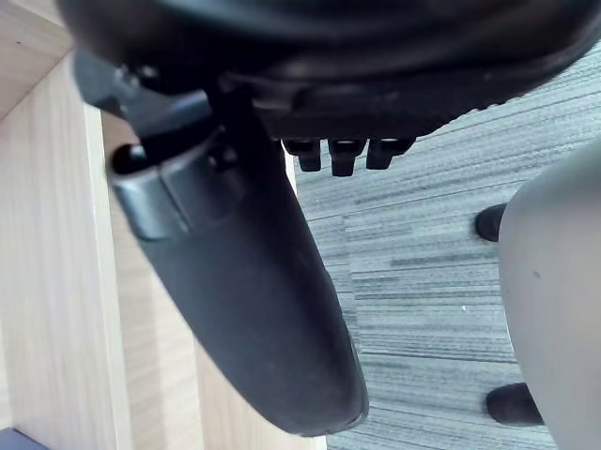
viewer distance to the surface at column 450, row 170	55.8 cm
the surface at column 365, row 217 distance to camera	63.8 cm
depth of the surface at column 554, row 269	11.5 cm
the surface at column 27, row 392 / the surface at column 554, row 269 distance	63.9 cm
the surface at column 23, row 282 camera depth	41.3 cm
